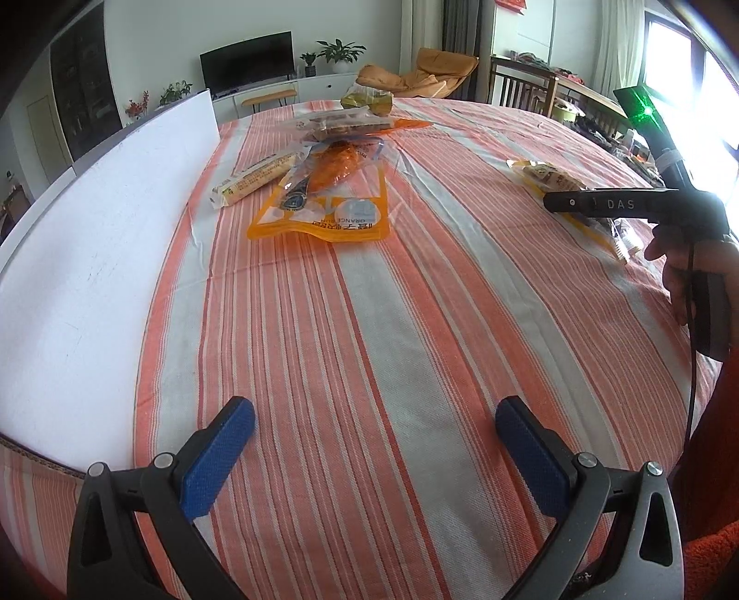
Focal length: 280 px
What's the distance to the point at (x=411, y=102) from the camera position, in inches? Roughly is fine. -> That's 18 inches.
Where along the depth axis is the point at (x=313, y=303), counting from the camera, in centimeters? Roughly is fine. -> Depth: 15 centimeters.
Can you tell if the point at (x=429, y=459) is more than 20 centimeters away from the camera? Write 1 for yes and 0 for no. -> 0
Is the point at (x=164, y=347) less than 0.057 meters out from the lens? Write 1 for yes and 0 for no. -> 0
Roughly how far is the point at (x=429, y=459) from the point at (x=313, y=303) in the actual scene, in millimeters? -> Looks like 94 millimeters.
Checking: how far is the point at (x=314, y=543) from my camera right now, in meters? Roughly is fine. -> I'd say 0.08 meters.
